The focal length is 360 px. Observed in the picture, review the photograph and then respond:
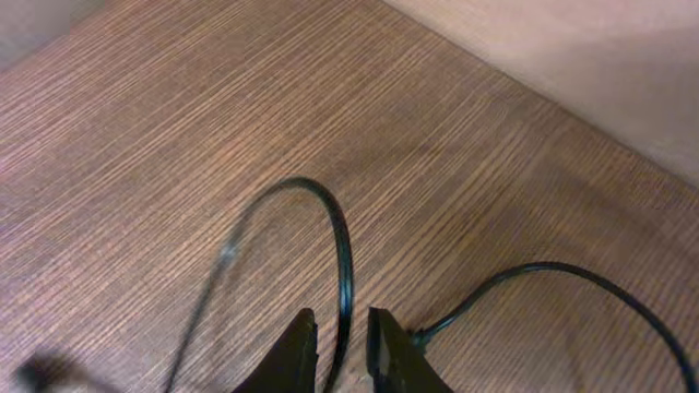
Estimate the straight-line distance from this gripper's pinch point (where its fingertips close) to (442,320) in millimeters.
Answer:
79

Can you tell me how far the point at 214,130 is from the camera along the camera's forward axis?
204 mm

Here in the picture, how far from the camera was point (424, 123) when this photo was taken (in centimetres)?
19.8

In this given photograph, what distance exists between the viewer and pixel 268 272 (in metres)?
0.170

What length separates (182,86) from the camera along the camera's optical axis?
218 mm

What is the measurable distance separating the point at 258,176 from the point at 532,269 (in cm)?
14.4

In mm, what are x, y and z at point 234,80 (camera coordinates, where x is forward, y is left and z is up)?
(217, 69, 71)

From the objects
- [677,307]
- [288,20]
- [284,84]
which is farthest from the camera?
[288,20]

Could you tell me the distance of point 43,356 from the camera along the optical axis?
0.524ft

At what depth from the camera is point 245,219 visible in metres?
0.181

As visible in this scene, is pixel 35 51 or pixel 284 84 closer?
pixel 284 84

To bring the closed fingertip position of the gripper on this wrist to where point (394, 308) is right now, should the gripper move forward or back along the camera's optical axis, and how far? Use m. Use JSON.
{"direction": "forward", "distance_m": 0.066}

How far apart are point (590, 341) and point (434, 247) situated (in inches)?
3.00

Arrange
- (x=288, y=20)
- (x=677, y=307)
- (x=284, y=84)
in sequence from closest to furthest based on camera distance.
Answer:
(x=677, y=307) < (x=284, y=84) < (x=288, y=20)

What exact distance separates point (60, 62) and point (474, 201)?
0.273 meters

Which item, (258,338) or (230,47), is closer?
(258,338)

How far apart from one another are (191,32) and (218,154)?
100 millimetres

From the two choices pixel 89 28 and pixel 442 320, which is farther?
pixel 89 28

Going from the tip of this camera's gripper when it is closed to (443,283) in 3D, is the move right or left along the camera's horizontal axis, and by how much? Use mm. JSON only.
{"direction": "right", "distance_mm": 46}

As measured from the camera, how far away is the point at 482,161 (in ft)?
0.616

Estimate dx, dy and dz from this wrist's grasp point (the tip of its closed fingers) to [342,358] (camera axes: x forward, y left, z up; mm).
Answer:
(59, 1, -36)

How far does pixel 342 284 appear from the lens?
165 millimetres

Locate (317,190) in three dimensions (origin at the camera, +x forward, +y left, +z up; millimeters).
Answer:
(185, 15, 3)

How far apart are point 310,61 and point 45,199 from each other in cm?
16.9

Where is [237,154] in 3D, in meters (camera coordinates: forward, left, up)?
(0.197, 0.060, 0.023)

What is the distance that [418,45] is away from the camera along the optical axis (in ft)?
0.719

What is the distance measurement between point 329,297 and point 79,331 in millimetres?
118
